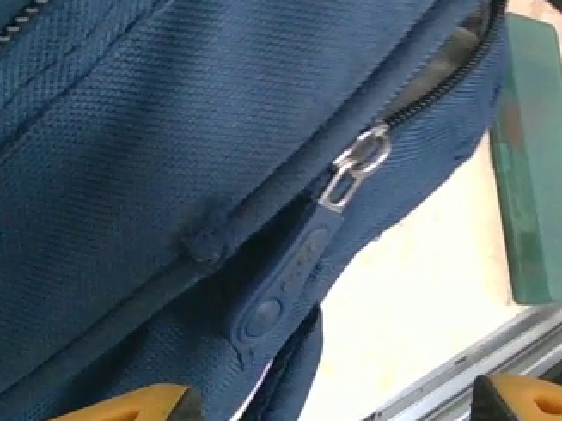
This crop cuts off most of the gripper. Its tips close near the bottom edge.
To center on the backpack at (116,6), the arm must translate left.
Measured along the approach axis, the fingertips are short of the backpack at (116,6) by 0.02m.
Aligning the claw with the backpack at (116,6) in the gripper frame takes 0.03m left and 0.05m up.
